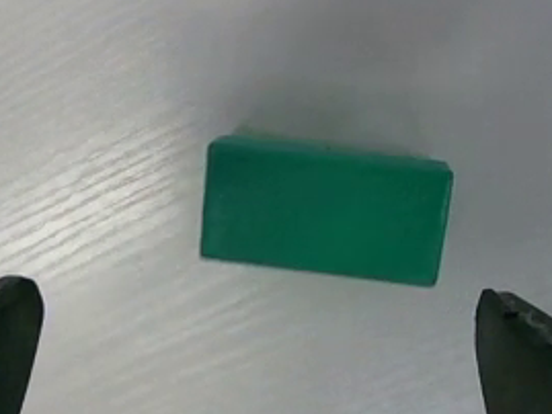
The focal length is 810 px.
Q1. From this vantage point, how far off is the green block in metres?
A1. 0.195 meters.

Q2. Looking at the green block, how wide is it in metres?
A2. 0.031 meters.

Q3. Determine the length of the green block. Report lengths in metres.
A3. 0.058 meters.

